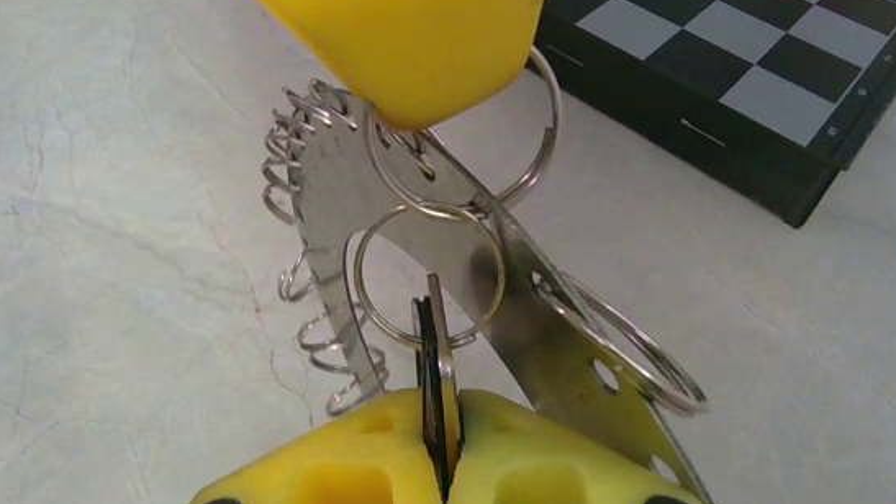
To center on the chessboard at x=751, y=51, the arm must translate right.
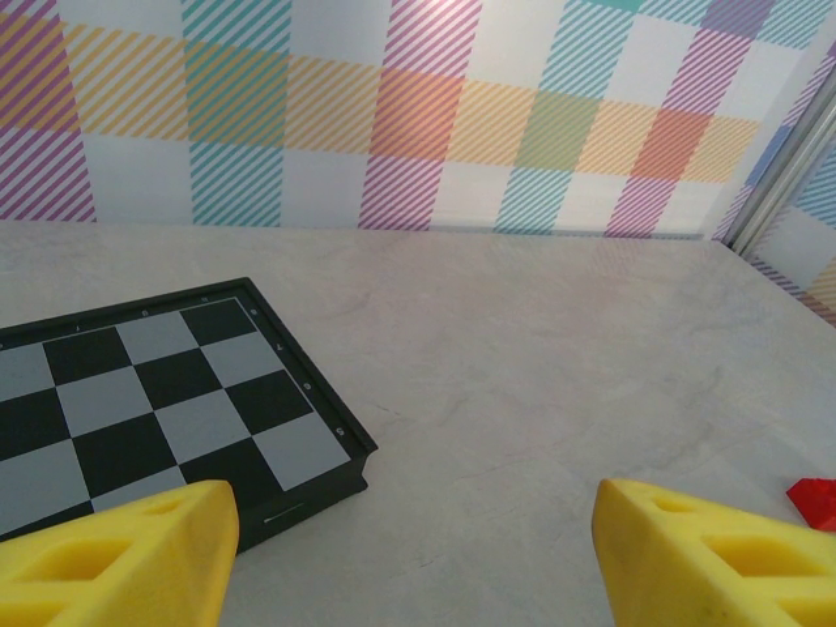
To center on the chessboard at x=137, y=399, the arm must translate left.
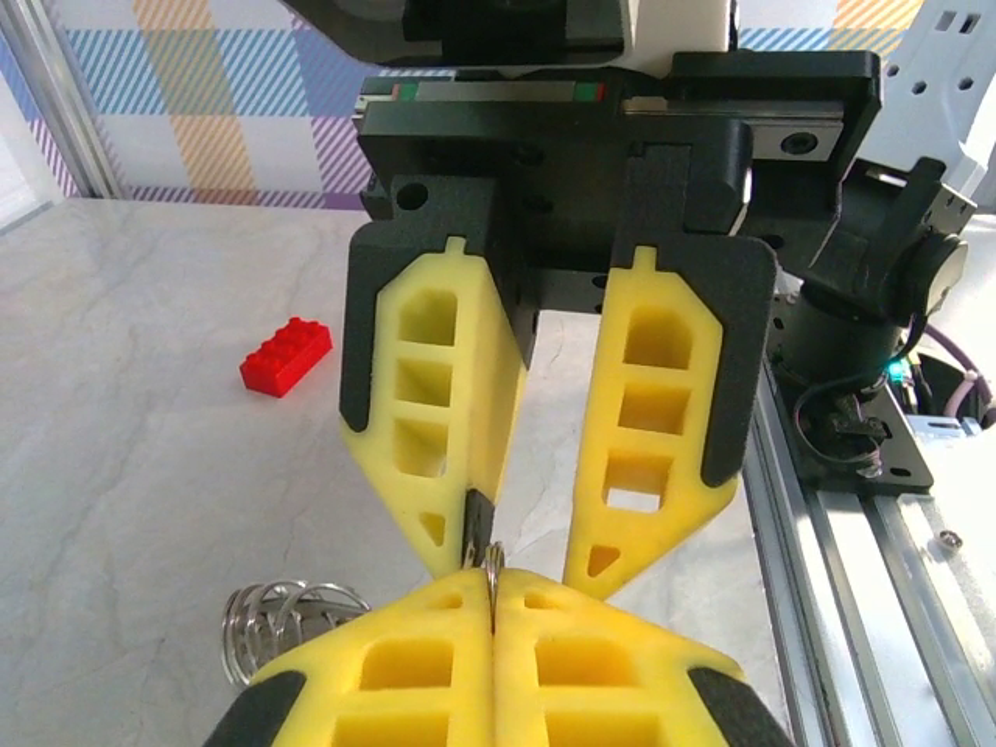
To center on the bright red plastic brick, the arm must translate left.
